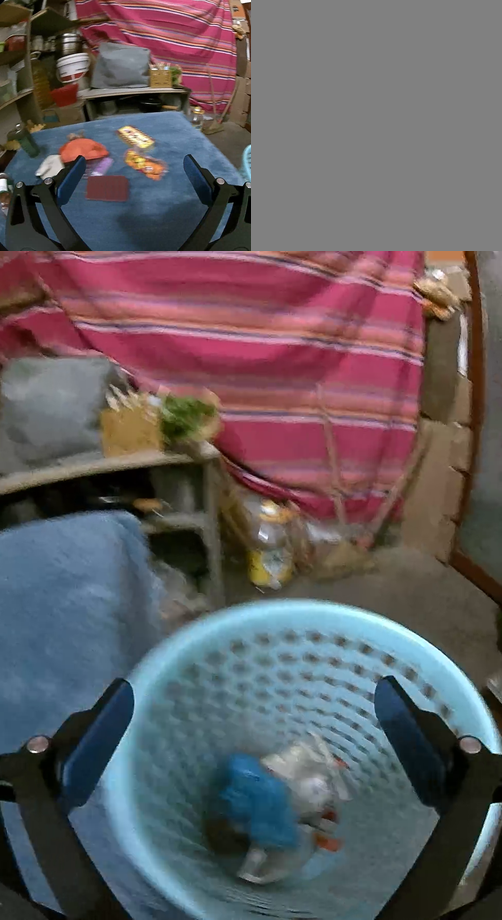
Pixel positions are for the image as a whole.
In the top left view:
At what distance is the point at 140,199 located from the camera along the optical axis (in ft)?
0.63

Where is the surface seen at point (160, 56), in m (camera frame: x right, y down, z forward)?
(0.318, -0.654, 0.959)

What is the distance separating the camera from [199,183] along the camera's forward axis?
70 millimetres

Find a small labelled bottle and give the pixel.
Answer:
(3, 185)

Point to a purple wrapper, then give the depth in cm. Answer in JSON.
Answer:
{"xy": [103, 166], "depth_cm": 27.3}

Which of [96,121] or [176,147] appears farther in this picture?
[96,121]

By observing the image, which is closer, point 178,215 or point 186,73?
point 178,215

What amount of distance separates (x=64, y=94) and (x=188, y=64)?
117.7 cm

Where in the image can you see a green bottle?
(27, 142)

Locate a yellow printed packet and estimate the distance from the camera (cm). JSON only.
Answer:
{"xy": [136, 136], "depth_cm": 34.3}

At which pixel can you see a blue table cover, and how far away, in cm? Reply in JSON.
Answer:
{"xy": [153, 212], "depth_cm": 16.3}

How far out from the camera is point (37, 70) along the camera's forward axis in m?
0.67

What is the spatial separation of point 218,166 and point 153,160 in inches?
6.59

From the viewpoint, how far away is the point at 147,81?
0.79 m

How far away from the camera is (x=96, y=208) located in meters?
0.18

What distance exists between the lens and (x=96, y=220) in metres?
0.16

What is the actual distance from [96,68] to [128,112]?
17.53 inches

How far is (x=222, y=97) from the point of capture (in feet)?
3.64

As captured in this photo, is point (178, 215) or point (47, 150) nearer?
point (178, 215)

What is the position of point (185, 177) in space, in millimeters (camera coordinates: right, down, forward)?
(126, 112, 216)

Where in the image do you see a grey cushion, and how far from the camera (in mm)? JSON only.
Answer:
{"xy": [120, 65], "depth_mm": 754}

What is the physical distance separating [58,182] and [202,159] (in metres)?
0.30

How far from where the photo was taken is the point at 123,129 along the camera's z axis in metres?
0.38
